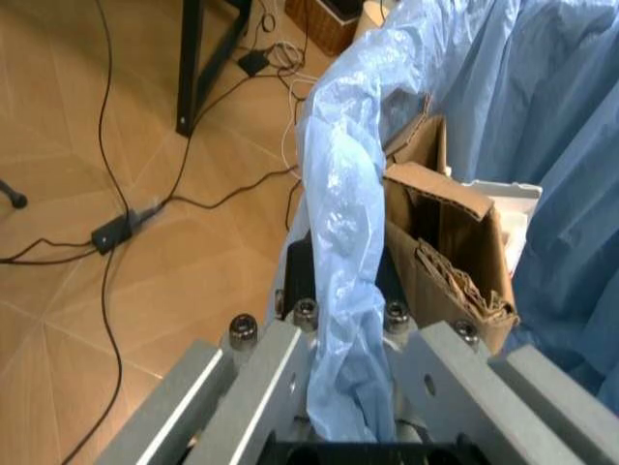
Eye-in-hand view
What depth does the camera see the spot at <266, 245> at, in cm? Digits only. 112.1
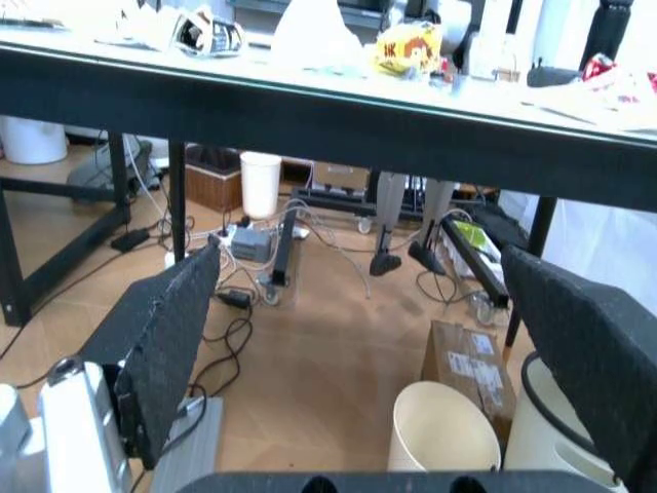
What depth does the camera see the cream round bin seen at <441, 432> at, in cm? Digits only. 82.4
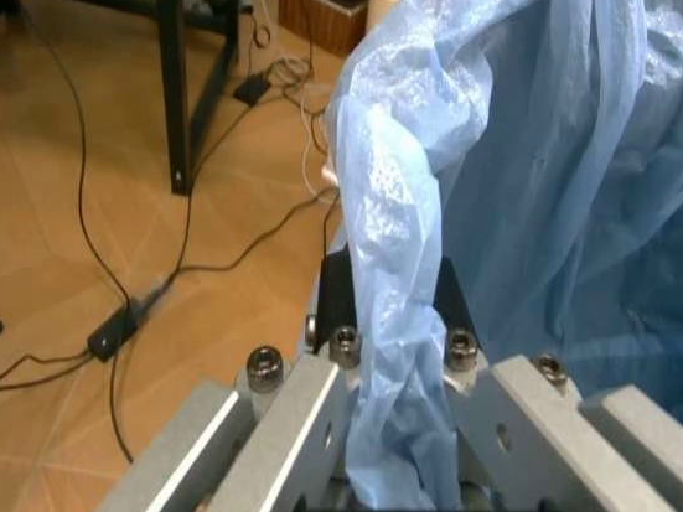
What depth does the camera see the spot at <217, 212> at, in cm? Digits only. 124.1
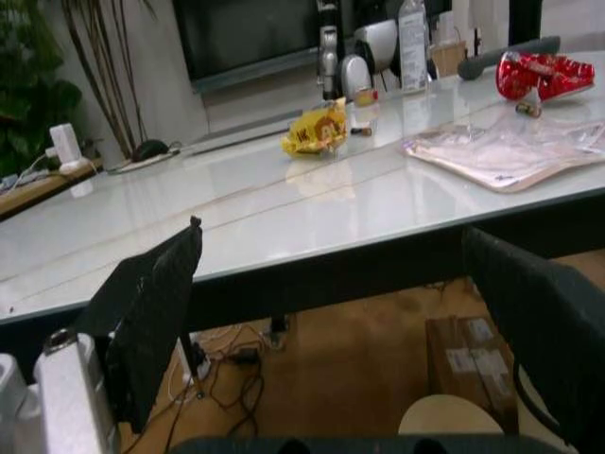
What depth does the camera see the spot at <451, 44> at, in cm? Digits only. 211.9
